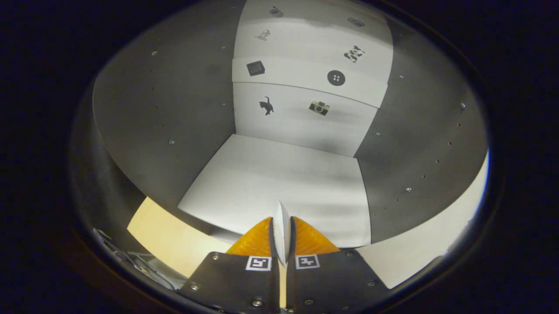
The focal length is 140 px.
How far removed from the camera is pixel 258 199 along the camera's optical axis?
0.693 feet

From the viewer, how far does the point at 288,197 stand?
0.220 meters

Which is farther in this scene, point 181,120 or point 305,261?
point 181,120

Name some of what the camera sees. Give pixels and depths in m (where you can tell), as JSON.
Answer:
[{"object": "back panel", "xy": [301, 126]}, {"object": "open cabinet", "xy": [166, 113], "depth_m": 0.127}]

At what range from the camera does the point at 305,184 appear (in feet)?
0.793

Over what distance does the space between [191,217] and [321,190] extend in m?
0.252

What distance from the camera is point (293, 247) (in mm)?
87

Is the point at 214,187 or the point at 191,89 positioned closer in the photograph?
the point at 191,89

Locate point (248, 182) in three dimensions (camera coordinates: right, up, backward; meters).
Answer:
(-0.056, -0.037, -0.233)

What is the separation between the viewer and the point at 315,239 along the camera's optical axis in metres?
0.096

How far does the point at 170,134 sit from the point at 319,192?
253mm

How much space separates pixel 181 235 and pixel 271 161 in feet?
1.708

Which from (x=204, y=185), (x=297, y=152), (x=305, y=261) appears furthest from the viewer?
(x=297, y=152)

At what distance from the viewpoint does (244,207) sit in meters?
0.198

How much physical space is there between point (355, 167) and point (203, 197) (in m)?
0.310

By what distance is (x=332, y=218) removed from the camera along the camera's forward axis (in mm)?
199

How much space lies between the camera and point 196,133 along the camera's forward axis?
0.205 meters

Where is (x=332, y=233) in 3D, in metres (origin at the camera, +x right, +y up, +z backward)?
(0.076, -0.121, -0.180)
